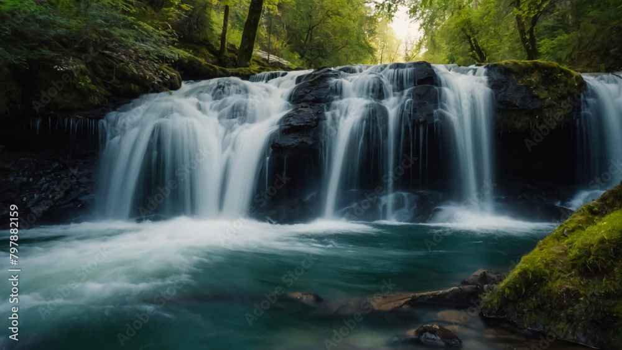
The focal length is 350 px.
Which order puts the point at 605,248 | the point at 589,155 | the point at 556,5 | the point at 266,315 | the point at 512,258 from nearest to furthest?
the point at 605,248
the point at 266,315
the point at 512,258
the point at 589,155
the point at 556,5

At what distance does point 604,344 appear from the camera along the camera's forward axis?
2.57 m

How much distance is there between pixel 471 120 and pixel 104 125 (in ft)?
34.1

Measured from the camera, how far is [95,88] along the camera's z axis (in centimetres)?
1002

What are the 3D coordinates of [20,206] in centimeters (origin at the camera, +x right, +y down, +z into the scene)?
(-715, 77, 873)

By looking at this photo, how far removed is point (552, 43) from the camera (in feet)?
51.0

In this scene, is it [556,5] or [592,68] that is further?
[556,5]

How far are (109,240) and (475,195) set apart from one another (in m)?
9.03

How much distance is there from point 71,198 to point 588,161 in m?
14.1

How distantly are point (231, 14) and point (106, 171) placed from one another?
16058mm

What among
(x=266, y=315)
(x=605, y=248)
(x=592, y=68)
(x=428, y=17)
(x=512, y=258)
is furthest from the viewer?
(x=428, y=17)

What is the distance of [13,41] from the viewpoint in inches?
312

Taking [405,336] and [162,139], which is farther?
[162,139]

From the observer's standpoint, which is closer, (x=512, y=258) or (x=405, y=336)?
(x=405, y=336)

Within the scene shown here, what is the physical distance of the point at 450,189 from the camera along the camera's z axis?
9.94m

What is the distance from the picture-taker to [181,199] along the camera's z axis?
974 cm

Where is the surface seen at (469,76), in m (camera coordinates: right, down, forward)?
(4.69, -2.91, 10.50)

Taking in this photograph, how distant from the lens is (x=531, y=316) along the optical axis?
295cm

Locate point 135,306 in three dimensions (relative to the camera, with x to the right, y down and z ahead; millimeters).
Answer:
(-2026, 1513, 4086)

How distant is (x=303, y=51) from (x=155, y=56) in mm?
17794

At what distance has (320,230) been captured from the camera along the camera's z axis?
817 centimetres

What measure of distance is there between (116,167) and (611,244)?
10.6m

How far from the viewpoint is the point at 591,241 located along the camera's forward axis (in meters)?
2.91
